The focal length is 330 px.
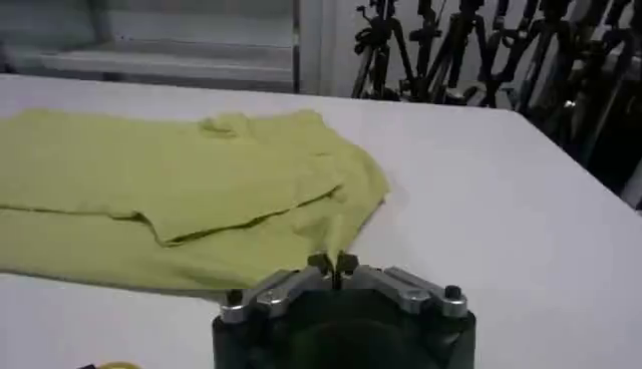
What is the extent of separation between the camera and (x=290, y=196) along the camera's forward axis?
12.75 inches

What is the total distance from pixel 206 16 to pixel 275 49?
325mm

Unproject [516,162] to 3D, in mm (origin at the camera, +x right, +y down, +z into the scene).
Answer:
(240, -35, 414)

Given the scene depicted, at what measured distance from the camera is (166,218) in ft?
0.936

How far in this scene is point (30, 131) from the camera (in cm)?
43.8

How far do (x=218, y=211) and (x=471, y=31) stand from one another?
1.151 metres

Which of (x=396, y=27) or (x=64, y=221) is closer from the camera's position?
(x=64, y=221)

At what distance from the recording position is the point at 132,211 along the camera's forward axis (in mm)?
293

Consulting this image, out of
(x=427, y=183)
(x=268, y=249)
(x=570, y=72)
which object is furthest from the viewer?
(x=570, y=72)

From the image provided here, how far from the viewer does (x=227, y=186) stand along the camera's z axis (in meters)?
0.340

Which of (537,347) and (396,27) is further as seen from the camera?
(396,27)

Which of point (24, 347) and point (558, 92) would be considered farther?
point (558, 92)

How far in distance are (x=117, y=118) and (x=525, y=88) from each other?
3.777 feet

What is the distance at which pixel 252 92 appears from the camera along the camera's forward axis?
2.049 feet

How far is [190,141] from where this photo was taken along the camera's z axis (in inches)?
16.83

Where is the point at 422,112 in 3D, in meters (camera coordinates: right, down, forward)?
(0.165, -0.132, 0.560)

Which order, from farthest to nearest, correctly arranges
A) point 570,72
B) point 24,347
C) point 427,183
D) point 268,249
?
1. point 570,72
2. point 427,183
3. point 268,249
4. point 24,347

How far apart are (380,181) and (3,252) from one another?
321 millimetres

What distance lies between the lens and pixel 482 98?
1.254 metres

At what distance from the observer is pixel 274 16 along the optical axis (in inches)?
51.58

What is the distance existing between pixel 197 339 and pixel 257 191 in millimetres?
160

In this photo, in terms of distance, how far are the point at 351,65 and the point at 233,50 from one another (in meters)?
0.519

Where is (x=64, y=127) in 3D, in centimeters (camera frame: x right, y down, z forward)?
(-35.6, -8.6, 44.9)
